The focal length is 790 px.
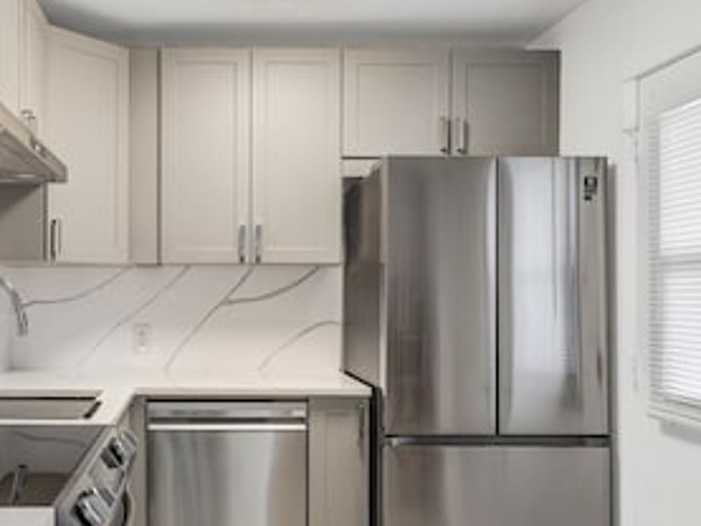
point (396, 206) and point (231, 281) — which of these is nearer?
point (396, 206)

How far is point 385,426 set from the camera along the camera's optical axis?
296 cm

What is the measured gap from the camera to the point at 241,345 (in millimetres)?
3681

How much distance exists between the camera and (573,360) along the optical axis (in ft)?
9.97

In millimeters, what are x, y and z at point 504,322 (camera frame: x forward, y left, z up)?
(3001, -538, -218)

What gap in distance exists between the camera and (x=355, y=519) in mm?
3096

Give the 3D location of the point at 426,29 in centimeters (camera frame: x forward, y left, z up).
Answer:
(355, -31, 101)

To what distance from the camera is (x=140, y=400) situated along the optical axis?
294 cm

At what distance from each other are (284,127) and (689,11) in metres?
1.54

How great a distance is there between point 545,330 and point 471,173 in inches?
24.7

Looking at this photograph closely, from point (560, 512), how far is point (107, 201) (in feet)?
6.99

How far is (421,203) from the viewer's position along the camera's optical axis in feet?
9.80

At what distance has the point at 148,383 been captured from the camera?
3175 mm

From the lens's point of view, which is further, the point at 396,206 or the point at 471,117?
the point at 471,117

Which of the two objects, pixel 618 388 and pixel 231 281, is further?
pixel 231 281

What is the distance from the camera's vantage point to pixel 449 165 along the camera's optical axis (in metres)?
3.01

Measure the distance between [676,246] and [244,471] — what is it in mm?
1676

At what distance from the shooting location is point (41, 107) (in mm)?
2917

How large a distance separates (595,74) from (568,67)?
27 cm

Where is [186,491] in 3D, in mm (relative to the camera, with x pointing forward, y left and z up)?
(2946, 635, -877)

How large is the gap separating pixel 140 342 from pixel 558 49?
2245 millimetres
